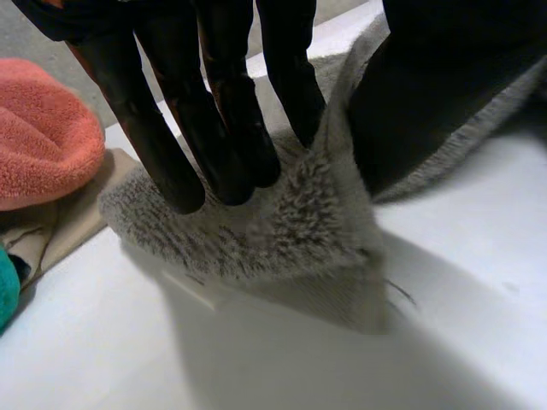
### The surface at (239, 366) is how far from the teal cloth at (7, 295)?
13.4 cm

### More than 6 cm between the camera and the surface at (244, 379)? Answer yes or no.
yes

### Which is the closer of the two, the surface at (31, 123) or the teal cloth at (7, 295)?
the teal cloth at (7, 295)

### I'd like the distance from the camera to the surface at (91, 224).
21.9 cm

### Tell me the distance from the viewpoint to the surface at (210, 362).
11.9 cm

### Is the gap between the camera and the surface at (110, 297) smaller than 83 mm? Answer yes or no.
no

